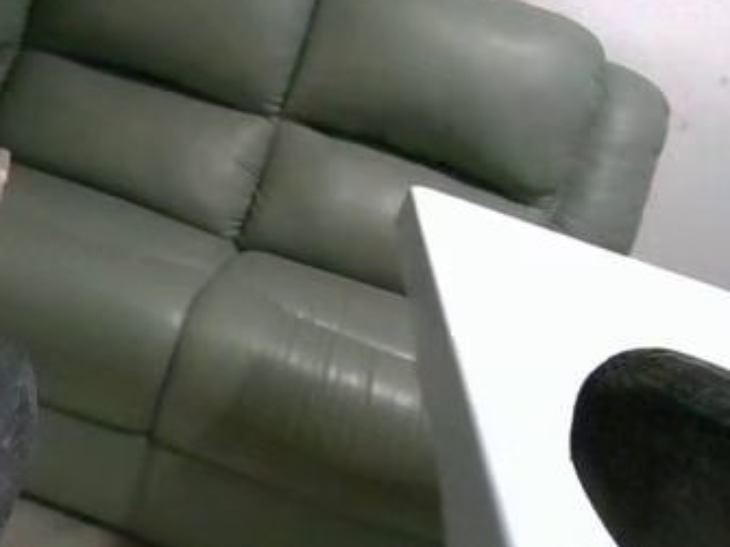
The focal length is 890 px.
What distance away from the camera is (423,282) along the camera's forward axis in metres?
0.611

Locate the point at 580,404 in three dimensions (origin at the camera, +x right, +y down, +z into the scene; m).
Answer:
(0.025, 0.015, 0.106)

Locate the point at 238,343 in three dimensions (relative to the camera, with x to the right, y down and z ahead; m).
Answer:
(-0.152, 0.084, 1.048)

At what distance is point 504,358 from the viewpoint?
0.502 meters

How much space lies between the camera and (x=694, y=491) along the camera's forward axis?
8.5 cm

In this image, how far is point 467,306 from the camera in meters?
0.566

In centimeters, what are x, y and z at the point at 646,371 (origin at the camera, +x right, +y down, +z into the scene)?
(2.9, 1.0, 9.6)

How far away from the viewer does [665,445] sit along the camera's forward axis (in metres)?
0.090

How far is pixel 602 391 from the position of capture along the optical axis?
0.332ft

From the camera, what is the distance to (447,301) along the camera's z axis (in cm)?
55.8

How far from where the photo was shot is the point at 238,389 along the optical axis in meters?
1.033

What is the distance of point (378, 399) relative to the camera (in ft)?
3.495
